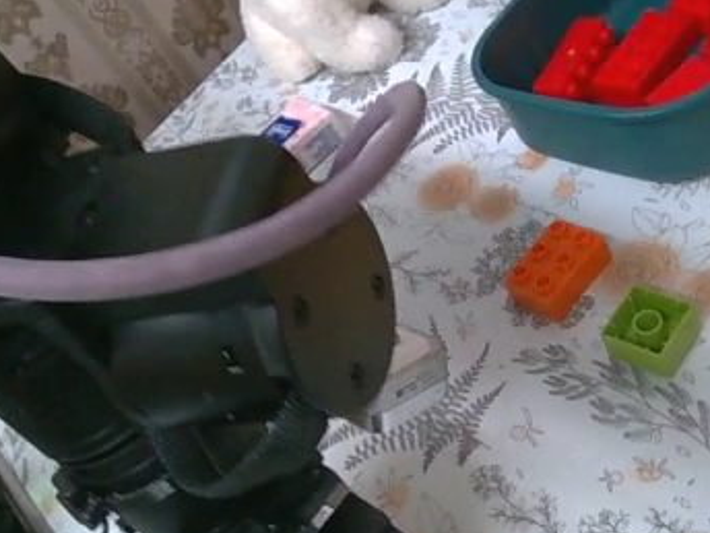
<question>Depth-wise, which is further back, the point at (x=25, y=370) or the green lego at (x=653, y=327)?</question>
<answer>My answer is the green lego at (x=653, y=327).</answer>
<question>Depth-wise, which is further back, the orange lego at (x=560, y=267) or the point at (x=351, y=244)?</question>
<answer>My answer is the orange lego at (x=560, y=267).</answer>
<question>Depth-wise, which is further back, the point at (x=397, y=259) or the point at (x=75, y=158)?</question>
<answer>My answer is the point at (x=397, y=259).</answer>
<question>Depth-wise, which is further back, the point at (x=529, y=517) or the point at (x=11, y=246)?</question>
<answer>My answer is the point at (x=529, y=517).</answer>
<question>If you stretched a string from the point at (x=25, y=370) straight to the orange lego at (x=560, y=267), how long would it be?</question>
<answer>Best guess: 278mm.</answer>
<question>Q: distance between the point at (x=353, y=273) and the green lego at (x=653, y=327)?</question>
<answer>They're about 228mm apart.</answer>
